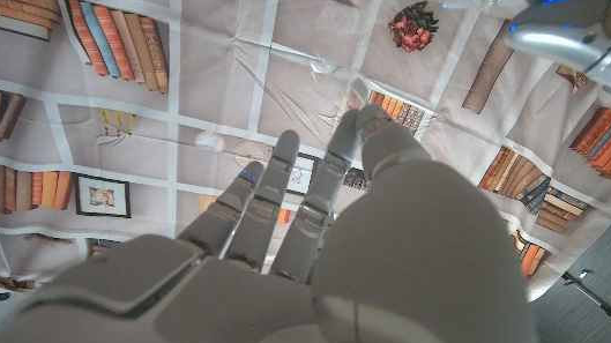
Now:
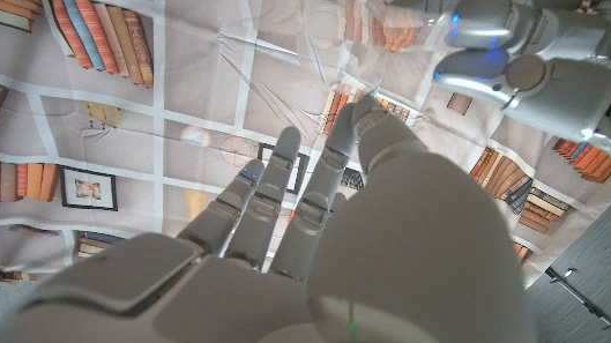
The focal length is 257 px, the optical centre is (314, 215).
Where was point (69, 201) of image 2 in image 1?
[83, 209]
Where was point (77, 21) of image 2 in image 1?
[95, 29]
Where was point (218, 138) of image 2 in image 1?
[232, 142]
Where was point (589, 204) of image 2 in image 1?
[609, 203]
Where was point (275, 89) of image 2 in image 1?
[289, 92]
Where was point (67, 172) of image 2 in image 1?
[82, 180]
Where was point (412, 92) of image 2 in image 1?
[427, 92]
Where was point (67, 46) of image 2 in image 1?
[84, 54]
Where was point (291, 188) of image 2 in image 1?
[304, 192]
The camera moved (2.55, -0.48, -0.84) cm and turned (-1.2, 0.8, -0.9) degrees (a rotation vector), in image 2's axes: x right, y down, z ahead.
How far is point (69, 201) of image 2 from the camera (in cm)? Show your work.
In image 1: (83, 209)
Lens distortion: small
With the camera's turn undone = (83, 209) rotated by (1.2, -0.8, 0.9) degrees = (76, 200)
Parallax in x = 76 - 69 = 7 px, too small to triangulate
Depth by eye ≈ 58.5 cm
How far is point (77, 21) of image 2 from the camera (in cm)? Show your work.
In image 1: (95, 29)
Lens distortion: small, but non-square pixels can throw off triangulation
Depth by eye ≈ 41.6 cm
